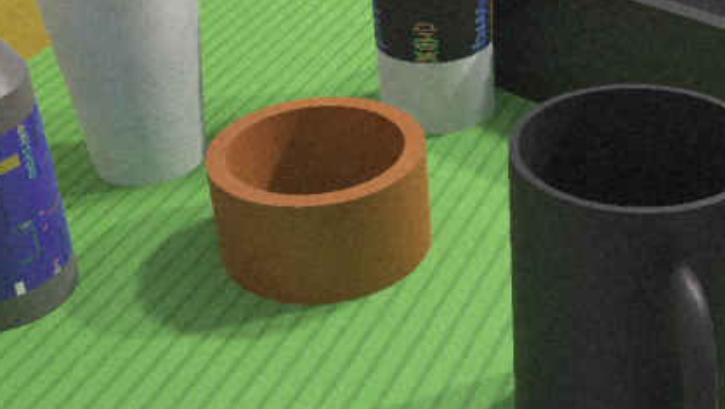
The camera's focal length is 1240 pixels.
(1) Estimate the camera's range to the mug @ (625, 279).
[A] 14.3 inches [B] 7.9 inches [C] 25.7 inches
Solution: [A]
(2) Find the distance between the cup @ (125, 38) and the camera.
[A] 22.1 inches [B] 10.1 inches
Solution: [A]
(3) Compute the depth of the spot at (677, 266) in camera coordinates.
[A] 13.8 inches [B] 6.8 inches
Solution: [A]
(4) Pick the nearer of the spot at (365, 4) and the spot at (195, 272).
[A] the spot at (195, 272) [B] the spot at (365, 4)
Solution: [A]
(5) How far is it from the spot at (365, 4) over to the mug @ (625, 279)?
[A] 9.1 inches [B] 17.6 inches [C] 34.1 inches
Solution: [B]
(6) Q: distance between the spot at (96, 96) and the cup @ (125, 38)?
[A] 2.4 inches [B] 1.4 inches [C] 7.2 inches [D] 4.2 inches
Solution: [B]
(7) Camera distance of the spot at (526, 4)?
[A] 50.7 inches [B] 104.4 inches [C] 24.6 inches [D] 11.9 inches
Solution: [C]
